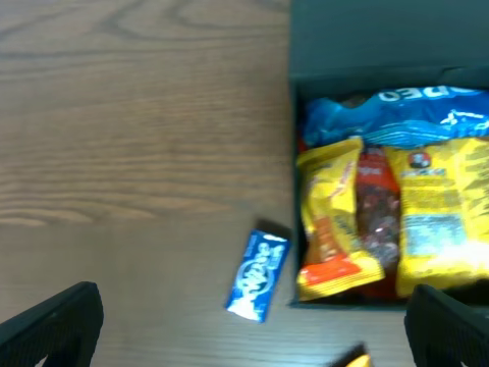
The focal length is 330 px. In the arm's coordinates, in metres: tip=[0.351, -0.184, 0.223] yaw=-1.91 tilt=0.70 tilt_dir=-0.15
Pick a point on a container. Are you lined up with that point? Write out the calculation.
Container: pixel (372, 45)
Going straight down, the gripper lands at: (288, 274)
Offset right in the picture ≈ 0.077 m
Offset up in the picture ≈ 0.190 m
Picture right, in the arm's axes = (cos(yaw), sin(yaw)) = (cos(-1.91), sin(-1.91)) = (-0.333, -0.943)
Picture up, in the arm's axes = (-sin(yaw), cos(yaw)) = (0.943, -0.333)
Move = offset right · picture right + offset up · picture up = 0.077 · (-0.333, -0.943) + 0.190 · (0.943, -0.333) = (0.154, -0.136) m
New position = tip + move = (0.351, -0.184) + (0.154, -0.136) = (0.505, -0.320) m
Distance to move = √(0.154² + (-0.136)²) = 0.205 m
Lined up (within 0.02 m)? 0.205 ≥ 0.02, so no
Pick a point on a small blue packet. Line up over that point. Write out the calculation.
Small blue packet: pixel (267, 246)
Going straight down, the gripper lands at: (288, 274)
Offset right in the picture ≈ -0.018 m
Offset up in the picture ≈ 0.026 m
Picture right, in the arm's axes = (cos(yaw), sin(yaw)) = (cos(-1.91), sin(-1.91)) = (-0.333, -0.943)
Picture up, in the arm's axes = (-sin(yaw), cos(yaw)) = (0.943, -0.333)
Move = offset right · picture right + offset up · picture up = -0.018 · (-0.333, -0.943) + 0.026 · (0.943, -0.333) = (0.031, 0.008) m
New position = tip + move = (0.351, -0.184) + (0.031, 0.008) = (0.382, -0.176) m
Distance to move = √(0.031² + 0.008²) = 0.032 m
Lined up before moving (within 0.02 m)? 0.032 ≥ 0.02, so no
